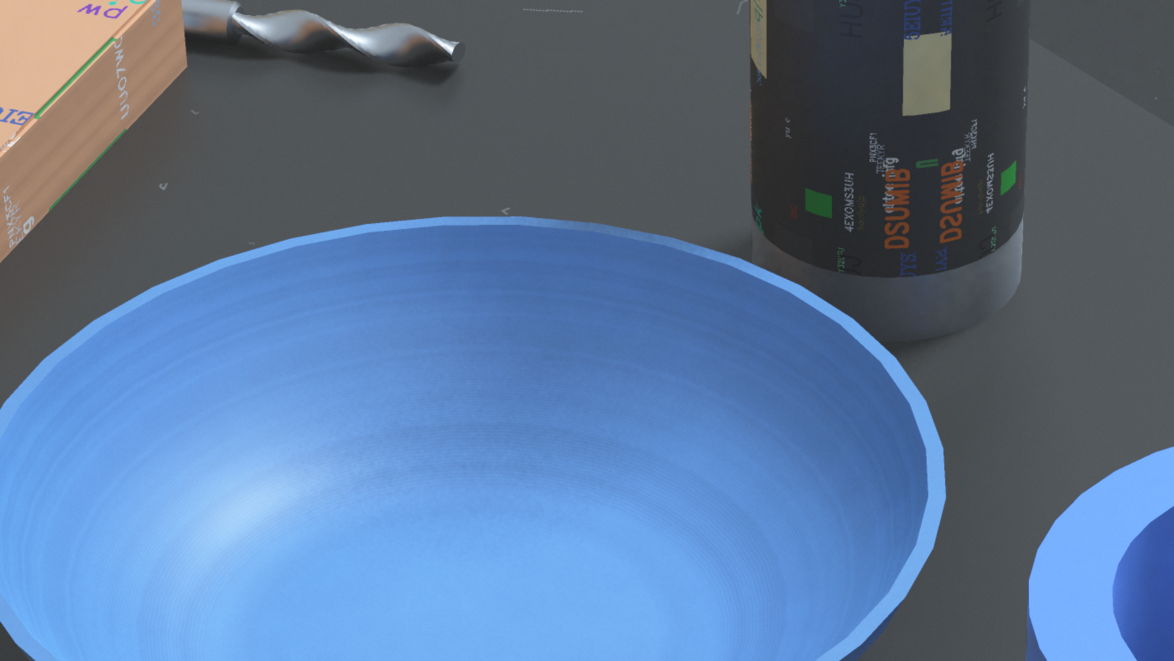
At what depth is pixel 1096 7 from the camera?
2.772 meters

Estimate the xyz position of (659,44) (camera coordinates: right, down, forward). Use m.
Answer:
(0.016, -0.063, 0.962)

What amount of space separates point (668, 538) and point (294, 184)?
0.156 meters

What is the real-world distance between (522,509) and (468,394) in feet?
0.092

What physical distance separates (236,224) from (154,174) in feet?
0.093

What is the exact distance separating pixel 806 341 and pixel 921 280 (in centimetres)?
6.0

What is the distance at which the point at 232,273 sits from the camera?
0.817 m

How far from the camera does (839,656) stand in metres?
0.711

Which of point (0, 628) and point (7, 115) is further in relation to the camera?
point (7, 115)

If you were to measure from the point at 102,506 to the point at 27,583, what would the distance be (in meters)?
0.036

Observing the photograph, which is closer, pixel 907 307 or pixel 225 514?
pixel 225 514

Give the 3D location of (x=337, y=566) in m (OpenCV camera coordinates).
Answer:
(-0.045, 0.043, 0.795)

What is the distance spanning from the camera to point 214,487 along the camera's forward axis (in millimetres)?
804

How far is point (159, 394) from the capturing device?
0.806 meters

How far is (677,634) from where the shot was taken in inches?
30.53

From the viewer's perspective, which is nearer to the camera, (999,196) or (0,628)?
(0,628)

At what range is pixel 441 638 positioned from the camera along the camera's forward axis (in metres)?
0.776

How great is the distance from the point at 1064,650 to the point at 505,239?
0.568 ft

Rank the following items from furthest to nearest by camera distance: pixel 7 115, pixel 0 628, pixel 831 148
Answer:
1. pixel 7 115
2. pixel 831 148
3. pixel 0 628

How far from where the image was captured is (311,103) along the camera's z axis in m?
0.945

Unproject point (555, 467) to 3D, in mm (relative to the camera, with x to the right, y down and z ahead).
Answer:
(-6, 26, 815)

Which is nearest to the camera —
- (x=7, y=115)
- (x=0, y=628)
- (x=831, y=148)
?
(x=0, y=628)

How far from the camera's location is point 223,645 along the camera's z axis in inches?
30.56
